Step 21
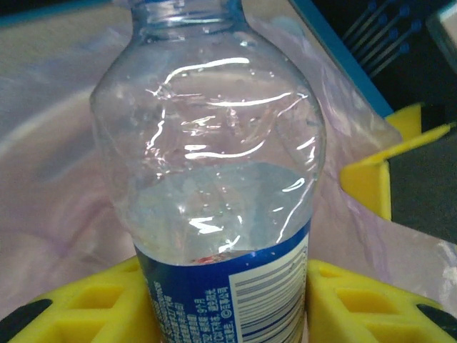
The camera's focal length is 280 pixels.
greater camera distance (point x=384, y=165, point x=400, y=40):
Point x=400, y=40.
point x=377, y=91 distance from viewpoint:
62.1 cm.
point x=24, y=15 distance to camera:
45.5 cm.
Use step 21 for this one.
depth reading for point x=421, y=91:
55.5 cm.
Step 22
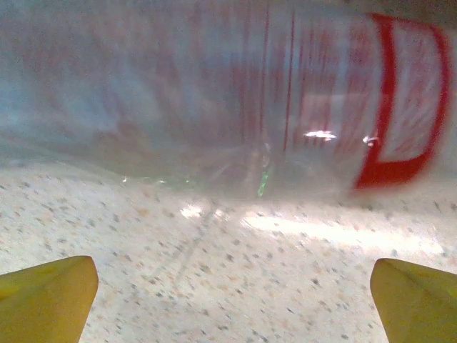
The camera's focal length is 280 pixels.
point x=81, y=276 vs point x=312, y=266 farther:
Point x=312, y=266.
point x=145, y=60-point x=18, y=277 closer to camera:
Point x=18, y=277.
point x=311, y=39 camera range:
9.6 cm.
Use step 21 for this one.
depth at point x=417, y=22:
51.2 cm.
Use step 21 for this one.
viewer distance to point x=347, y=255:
46.3 cm.
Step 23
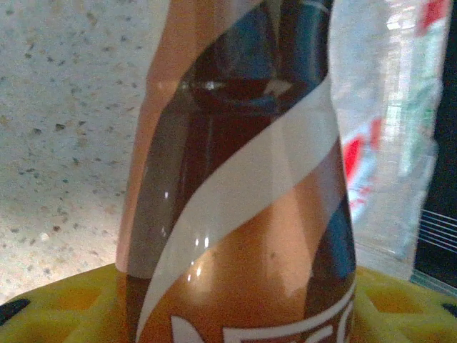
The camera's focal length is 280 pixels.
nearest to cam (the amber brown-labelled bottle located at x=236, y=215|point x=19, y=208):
The amber brown-labelled bottle located at x=236, y=215.
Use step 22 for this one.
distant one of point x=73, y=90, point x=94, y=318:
Point x=94, y=318.
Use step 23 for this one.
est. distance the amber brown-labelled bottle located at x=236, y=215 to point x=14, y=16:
8.5 cm.
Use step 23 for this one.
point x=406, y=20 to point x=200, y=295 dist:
13.7 cm.
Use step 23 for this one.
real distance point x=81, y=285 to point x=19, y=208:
4.3 cm.
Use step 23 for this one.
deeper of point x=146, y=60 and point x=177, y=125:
Point x=146, y=60.
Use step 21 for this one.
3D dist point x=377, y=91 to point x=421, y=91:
8.7 cm.
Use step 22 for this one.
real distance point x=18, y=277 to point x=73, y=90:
7.4 cm.
